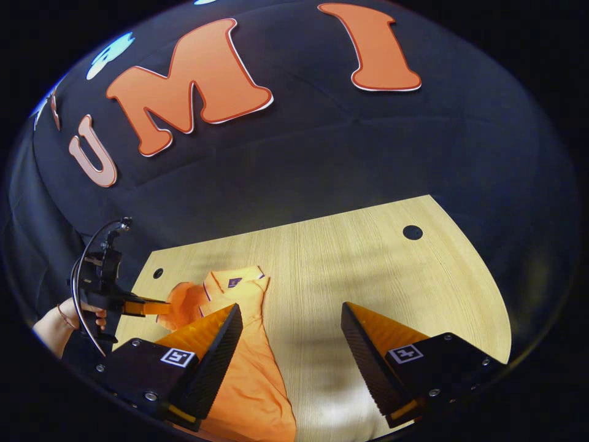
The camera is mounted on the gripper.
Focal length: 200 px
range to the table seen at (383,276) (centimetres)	36.1
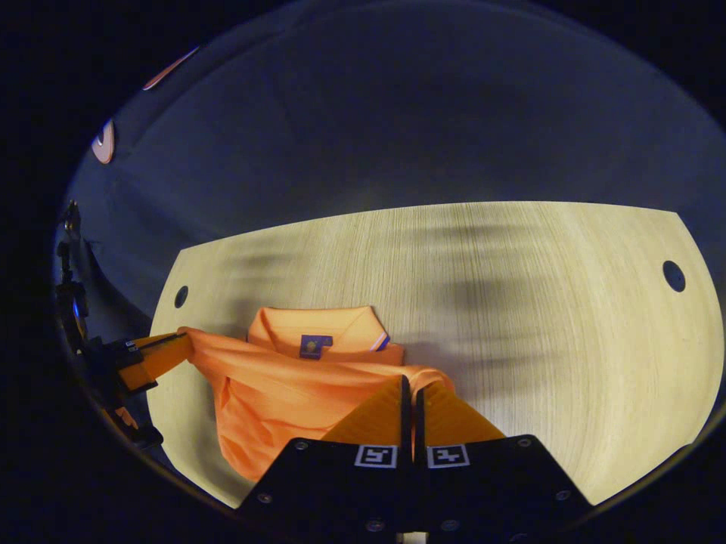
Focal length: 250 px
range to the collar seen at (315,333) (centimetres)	24.7
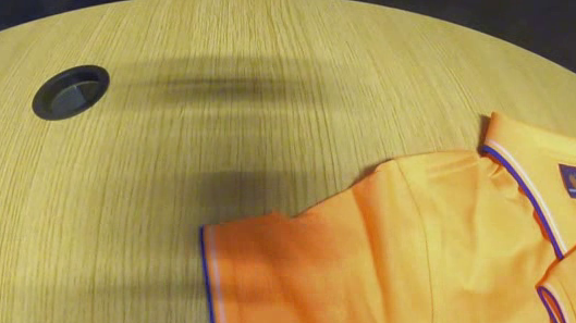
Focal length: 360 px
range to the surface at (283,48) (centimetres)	25.3
